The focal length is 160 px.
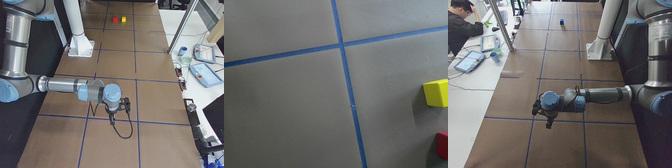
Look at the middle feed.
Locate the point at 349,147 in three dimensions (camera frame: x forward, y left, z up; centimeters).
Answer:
(34.2, -2.7, -13.1)

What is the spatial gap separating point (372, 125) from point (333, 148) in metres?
0.095

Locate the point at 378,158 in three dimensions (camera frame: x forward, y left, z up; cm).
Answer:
(34.6, -8.9, -15.7)

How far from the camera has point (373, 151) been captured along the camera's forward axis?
346mm

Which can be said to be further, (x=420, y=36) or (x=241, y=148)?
(x=420, y=36)

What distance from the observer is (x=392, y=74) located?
1.166ft

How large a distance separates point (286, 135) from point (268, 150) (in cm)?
4.7

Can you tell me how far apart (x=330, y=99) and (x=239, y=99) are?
0.600ft

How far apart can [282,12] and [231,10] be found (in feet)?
0.334

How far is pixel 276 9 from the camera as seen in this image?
33.9 centimetres

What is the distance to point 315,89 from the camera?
1.117ft

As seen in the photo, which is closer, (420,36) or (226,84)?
(226,84)

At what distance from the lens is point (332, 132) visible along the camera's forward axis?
340 millimetres

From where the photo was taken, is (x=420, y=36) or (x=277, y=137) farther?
(x=420, y=36)

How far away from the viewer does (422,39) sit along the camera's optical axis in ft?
1.194

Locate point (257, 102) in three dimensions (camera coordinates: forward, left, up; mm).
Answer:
(330, 160, -36)

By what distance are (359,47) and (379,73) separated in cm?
7.1

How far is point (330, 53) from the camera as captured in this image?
346mm

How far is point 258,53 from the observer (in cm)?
33.4

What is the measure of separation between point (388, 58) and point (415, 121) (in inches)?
5.93

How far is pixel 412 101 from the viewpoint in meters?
0.357
